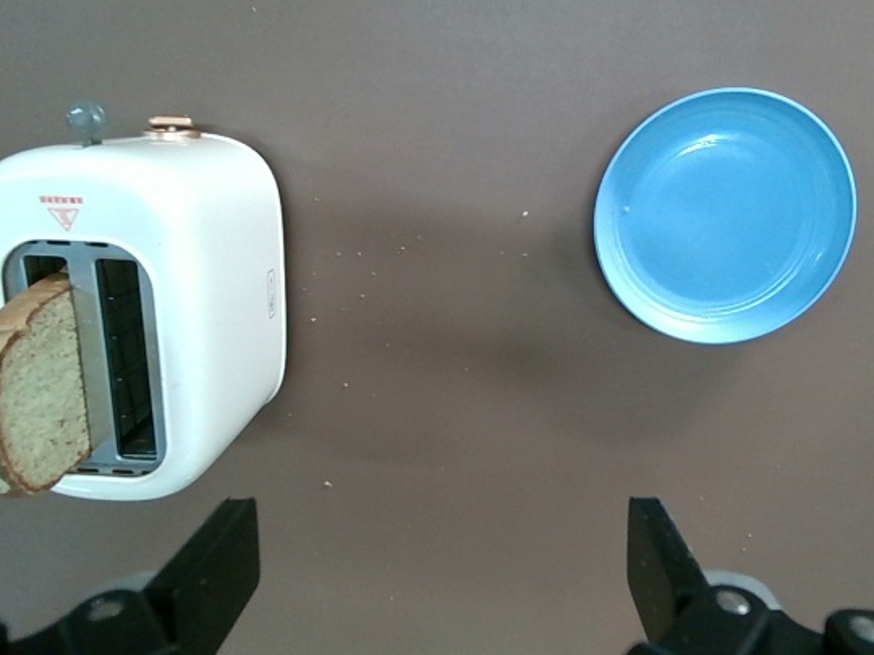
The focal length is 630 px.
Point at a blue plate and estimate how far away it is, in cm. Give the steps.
Position in the image: (725, 217)
Edges: (593, 215), (857, 215)
Span in the image = 857 - 593 = 264 px
Real span ≈ 19.9 cm
Distance from the camera = focal length * real span / span in the image = 630 * 19.9 / 264 = 47.5 cm
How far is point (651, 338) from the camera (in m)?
0.529
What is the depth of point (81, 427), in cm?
37.7
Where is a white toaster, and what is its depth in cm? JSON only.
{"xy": [204, 300], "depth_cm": 37.4}
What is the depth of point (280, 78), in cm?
48.4
